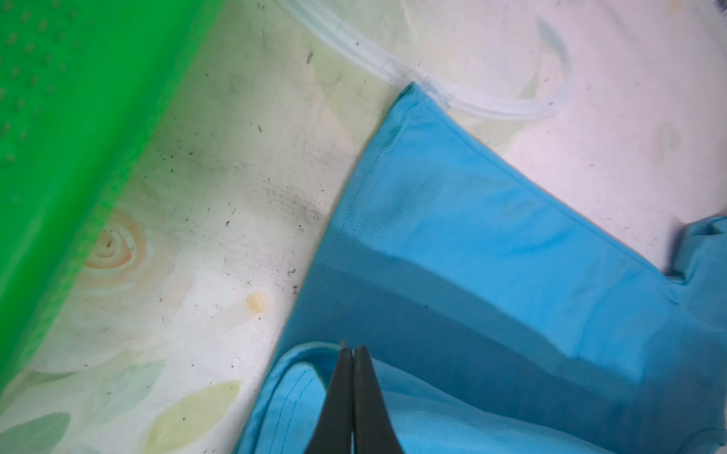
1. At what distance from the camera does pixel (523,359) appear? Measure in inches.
8.5 inches
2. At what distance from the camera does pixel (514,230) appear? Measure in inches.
8.2 inches
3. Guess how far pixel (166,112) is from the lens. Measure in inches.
5.4 inches
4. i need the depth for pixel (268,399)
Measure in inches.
6.1 inches
